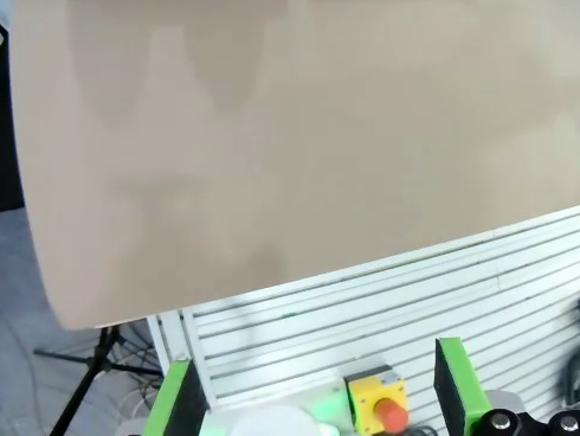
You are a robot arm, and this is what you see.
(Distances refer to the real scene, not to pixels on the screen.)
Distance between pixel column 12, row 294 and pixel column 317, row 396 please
Just about 111.3 centimeters.

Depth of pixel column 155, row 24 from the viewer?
That's 38.1 centimeters.

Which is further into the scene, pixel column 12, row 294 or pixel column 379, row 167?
Looks like pixel column 12, row 294.

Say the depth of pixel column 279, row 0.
Approximately 40.4 centimeters.

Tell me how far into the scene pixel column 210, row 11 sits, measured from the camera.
The depth is 39.1 centimeters.

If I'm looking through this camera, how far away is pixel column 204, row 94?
Close to 39.6 centimeters.

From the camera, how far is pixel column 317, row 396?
I'd estimate 58.0 centimeters.

